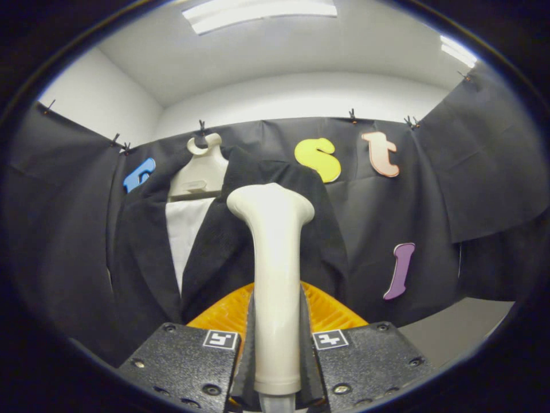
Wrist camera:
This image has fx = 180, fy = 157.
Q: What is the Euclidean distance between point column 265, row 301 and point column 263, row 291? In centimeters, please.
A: 0.8 centimeters
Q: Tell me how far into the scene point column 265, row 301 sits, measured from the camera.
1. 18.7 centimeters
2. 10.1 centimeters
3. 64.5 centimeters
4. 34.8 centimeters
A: 2.
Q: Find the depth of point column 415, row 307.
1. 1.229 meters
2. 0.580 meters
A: 2.
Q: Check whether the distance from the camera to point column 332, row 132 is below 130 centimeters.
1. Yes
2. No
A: 1.
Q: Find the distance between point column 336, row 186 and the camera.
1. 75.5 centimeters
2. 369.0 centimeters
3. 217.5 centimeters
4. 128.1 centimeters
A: 1.
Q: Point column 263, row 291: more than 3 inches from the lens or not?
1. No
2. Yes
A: 2.
